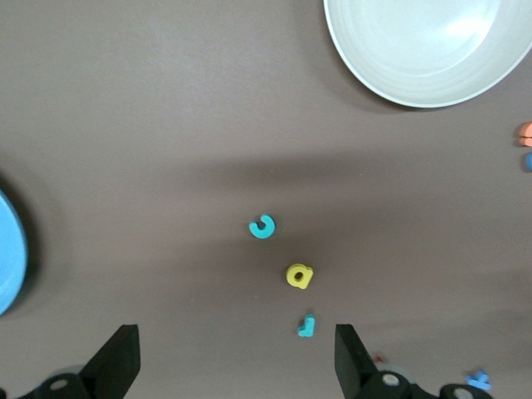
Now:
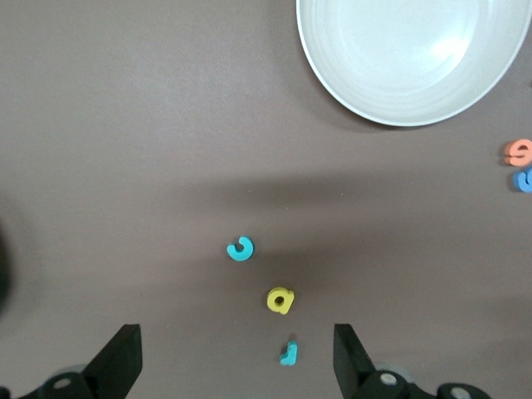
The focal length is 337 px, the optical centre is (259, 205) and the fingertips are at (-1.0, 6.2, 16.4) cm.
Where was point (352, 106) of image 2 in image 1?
[373, 87]
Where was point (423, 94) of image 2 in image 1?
[444, 76]
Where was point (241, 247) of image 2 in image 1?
[263, 225]
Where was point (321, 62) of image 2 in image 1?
[345, 43]
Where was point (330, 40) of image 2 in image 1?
[354, 20]
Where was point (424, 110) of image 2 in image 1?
[444, 91]
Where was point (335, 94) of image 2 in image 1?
[359, 75]
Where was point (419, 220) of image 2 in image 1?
[433, 199]
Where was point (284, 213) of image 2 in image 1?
[305, 192]
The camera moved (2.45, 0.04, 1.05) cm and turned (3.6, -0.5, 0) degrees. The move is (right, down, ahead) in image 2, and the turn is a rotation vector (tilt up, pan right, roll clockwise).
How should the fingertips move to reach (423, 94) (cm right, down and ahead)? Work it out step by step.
Same point in image 1: (444, 76)
Lens distortion: small
Without the rotation = (444, 76) rotated by (-3.6, 0.5, 0) degrees = (444, 99)
Parallax in x = 444 - 423 = 21 px
Pixels from centre = 444 - 259 = 185 px
Depth = (focal length * move right - pixels from centre * move ahead) / parallax = (337 * 2.45 - 185 * 1.05) / 21 = (825.65 - 194.25) / 21 = 631.4 / 21 = 30.1 cm
Right of the camera ≈ 14.8 cm
Down from the camera ≈ -10.0 cm
Offset = (right, down, depth) - fingertips = (14.8, -10.0, 30.1) - (-1.0, 6.2, 16.4) = (15.8, -16.2, 13.7) cm
Between the fingers? no
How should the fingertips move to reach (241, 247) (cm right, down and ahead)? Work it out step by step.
Same point in image 1: (263, 225)
Lens distortion: small
Without the rotation = (263, 225) rotated by (-3.6, 0.5, 0) degrees = (266, 246)
Parallax in x = 266 - 241 = 25 px
Pixels from centre = 266 - 259 = 7 px
Depth = (focal length * move right - pixels from centre * move ahead) / parallax = (337 * 2.45 - 7 * 1.05) / 25 = (825.65 - 7.35) / 25 = 818.3 / 25 = 32.7 cm
Right of the camera = (x - centre x) * depth / focal length = (241 - 259) * 32.7 / 337 = -1.7 cm
Down from the camera = (y - centre y) * depth / focal length = (247 - 205) * 32.7 / 337 = 4.1 cm
Offset = (right, down, depth) - fingertips = (-1.7, 4.1, 32.7) - (-1.0, 6.2, 16.4) = (-0.7, -2.1, 16.3) cm
Between the fingers? no
